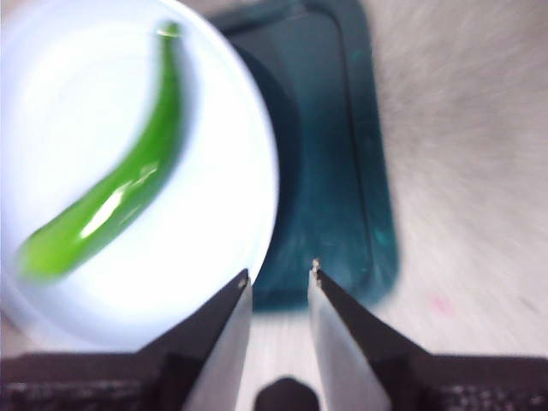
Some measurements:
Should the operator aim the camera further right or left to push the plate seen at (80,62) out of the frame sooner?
right
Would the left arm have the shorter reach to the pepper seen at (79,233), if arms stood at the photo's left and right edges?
yes
